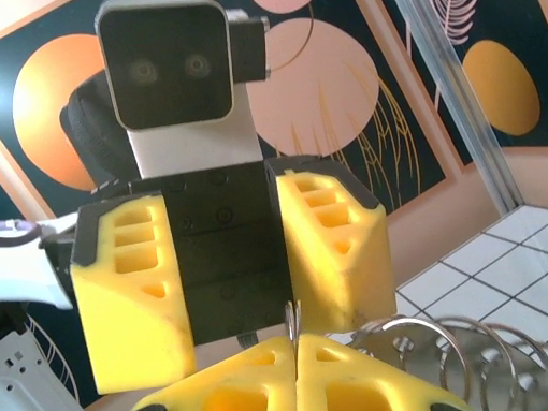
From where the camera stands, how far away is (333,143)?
0.798 m

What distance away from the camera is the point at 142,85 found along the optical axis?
15.4 centimetres

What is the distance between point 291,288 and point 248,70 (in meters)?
0.089

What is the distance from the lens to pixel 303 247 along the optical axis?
0.437 ft

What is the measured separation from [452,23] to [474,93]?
140 millimetres

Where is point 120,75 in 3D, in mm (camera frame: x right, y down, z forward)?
(-54, -46, 150)

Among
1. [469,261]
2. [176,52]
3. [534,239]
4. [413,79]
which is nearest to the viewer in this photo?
[176,52]

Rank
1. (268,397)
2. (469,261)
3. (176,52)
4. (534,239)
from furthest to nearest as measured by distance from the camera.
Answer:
(469,261)
(534,239)
(176,52)
(268,397)

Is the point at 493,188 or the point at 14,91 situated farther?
the point at 493,188

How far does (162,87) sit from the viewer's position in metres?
0.156

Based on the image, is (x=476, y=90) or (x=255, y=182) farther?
(x=476, y=90)

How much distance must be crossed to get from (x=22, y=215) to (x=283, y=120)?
1.577 ft

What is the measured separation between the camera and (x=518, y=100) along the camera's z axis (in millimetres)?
691

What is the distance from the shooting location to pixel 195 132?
170mm

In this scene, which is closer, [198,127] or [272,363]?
[272,363]

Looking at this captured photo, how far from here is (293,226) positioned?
0.140 meters

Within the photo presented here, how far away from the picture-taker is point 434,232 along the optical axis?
0.847m

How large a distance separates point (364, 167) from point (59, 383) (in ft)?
1.964

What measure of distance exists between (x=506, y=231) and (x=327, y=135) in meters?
0.369

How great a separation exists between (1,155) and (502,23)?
2.722ft

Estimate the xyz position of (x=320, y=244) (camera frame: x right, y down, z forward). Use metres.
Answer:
(0.013, 0.010, 0.113)

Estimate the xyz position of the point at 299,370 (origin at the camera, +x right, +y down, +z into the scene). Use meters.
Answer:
(0.004, 0.029, 0.074)

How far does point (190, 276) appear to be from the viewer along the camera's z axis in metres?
0.167
